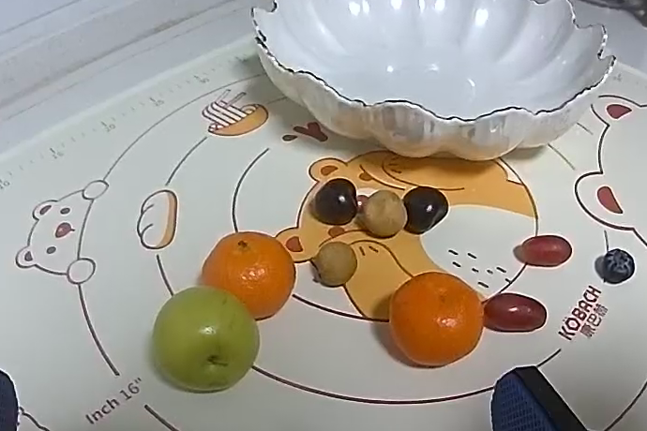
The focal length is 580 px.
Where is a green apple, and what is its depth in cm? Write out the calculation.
Position in the image: (205, 339)
Opposite edges: (152, 327), (257, 353)
Size in pixels = sqrt((257 - 152)**2 + (353 - 327)**2) = 108 px
True size ~ 4.8 cm
Distance = focal length * true size / size in pixels = 580 * 4.8 / 108 = 25.8 cm
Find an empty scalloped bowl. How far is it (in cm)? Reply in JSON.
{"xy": [435, 58], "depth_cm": 49.0}
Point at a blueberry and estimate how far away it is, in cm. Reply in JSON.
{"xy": [618, 264], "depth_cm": 28.3}
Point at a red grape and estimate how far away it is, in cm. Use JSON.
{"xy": [515, 311], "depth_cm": 26.7}
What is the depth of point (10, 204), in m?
0.390
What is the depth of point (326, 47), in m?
0.495
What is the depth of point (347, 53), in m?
0.499
